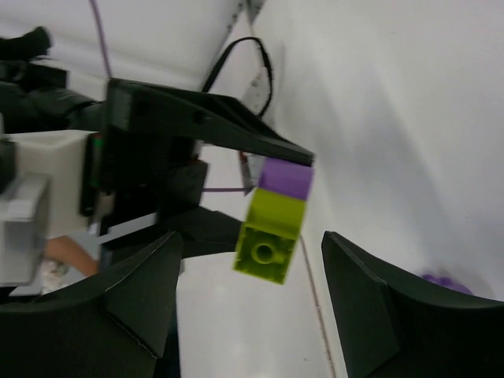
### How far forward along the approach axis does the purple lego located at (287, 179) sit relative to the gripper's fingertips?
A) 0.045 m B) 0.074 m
A

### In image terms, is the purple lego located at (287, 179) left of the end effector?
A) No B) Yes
A

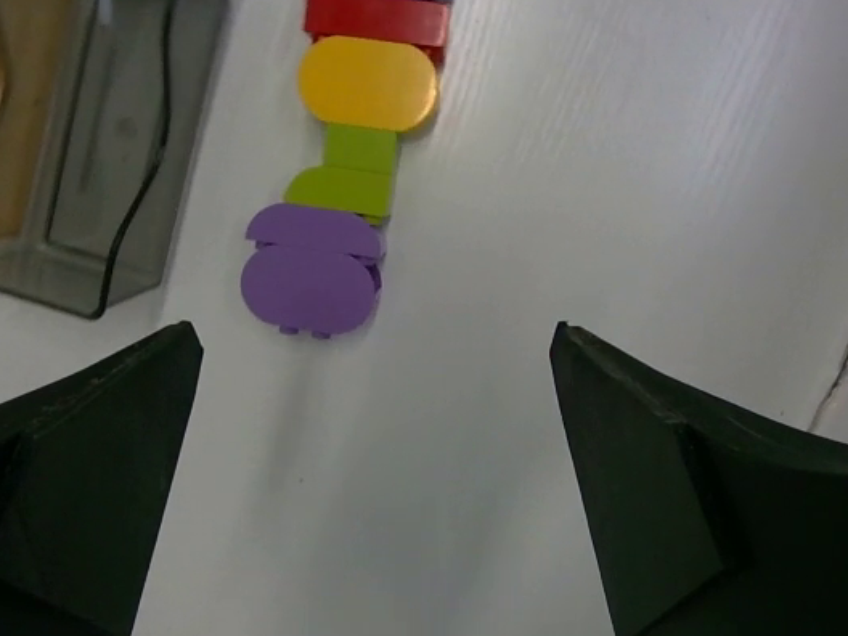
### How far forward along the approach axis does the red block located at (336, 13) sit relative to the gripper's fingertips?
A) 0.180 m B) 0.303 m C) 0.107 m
A

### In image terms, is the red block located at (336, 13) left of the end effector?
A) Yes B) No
A

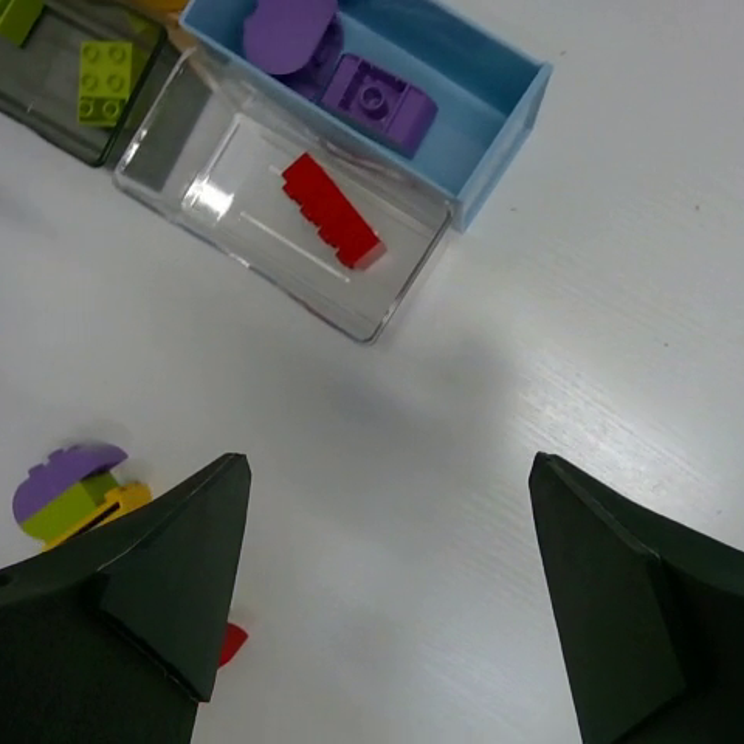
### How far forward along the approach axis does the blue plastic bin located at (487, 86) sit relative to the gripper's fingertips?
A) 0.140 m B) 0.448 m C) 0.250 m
C

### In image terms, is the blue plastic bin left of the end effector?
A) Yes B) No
B

